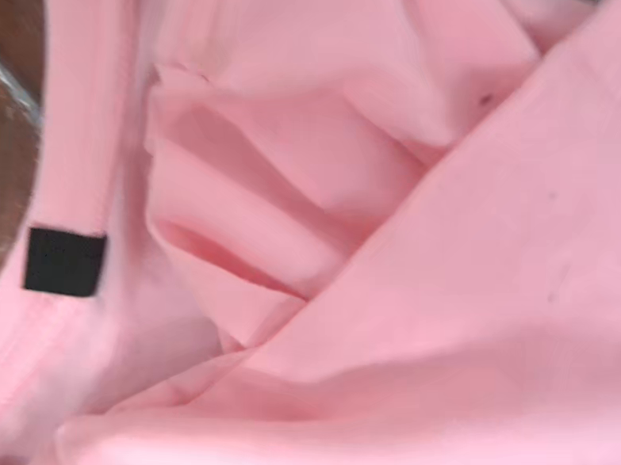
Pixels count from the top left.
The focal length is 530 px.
From where the picture was taken, the spot at pixel x=544, y=422 is about 133 mm away.
The distance from the camera to the spot at pixel x=447, y=181 is 133 mm.
The spot at pixel x=505, y=325 is at a depth of 136 mm.
